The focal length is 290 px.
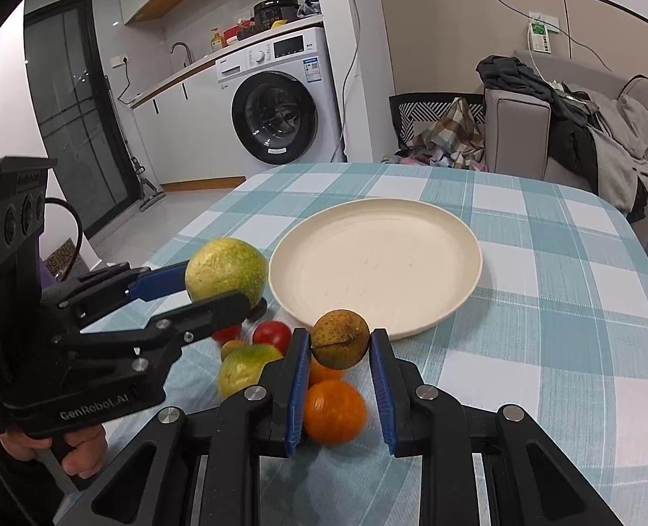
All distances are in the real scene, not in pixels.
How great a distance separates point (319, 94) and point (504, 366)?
3.979 feet

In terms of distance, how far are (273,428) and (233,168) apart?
5.968 feet

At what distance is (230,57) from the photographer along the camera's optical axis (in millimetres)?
1092

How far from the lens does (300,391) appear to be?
0.09 m

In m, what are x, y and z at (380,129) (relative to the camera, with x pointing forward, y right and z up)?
(1.255, 0.261, 0.637)

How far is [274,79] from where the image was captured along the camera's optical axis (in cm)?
107.2

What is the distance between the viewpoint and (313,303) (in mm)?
253

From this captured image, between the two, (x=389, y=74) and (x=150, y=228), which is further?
(x=150, y=228)

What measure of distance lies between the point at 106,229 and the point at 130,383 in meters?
2.46

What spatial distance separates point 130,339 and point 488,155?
46.96 inches

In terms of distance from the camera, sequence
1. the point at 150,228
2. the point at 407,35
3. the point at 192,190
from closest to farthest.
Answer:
1. the point at 407,35
2. the point at 150,228
3. the point at 192,190

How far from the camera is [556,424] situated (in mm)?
120

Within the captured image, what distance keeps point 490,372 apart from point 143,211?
8.279ft

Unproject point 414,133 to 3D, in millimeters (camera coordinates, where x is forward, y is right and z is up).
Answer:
(1469, 508, 739)

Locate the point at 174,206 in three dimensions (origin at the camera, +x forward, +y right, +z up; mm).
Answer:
(1899, -1101, 420)

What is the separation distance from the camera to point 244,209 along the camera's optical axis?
44.8 cm

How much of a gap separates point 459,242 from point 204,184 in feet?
6.59

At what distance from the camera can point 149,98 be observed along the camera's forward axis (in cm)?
159.9

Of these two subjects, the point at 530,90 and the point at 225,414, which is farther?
the point at 530,90

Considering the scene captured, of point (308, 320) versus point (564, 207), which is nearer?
point (308, 320)

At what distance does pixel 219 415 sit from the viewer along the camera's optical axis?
6.8cm

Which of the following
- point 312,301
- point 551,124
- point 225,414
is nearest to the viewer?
point 225,414

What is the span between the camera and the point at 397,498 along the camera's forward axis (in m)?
0.12
